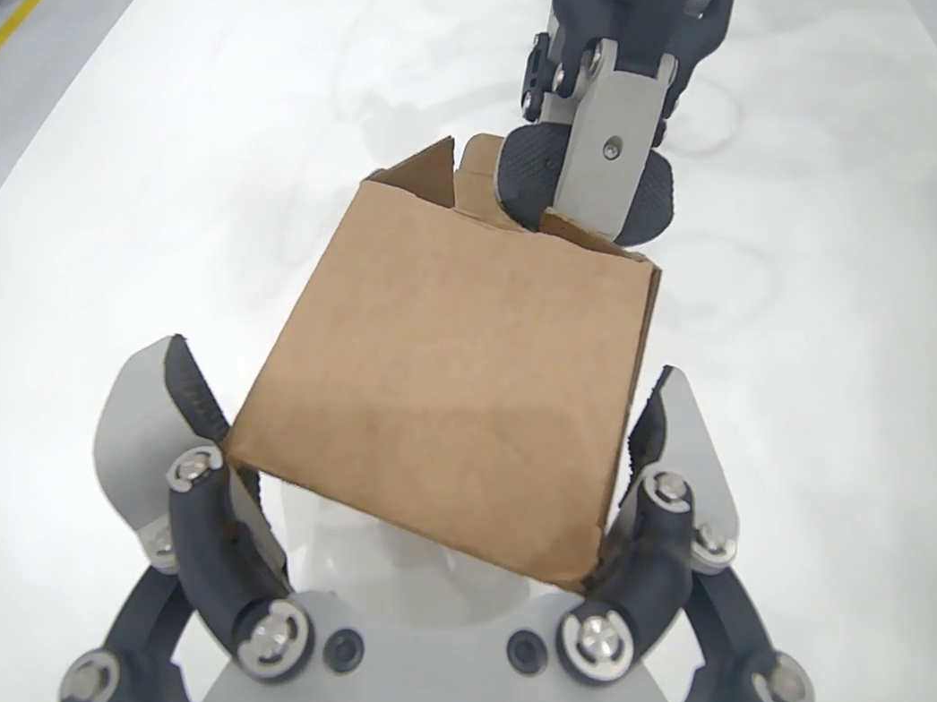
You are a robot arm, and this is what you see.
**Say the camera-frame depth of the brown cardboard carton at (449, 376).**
90 millimeters

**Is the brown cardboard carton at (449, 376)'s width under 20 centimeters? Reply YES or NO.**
YES

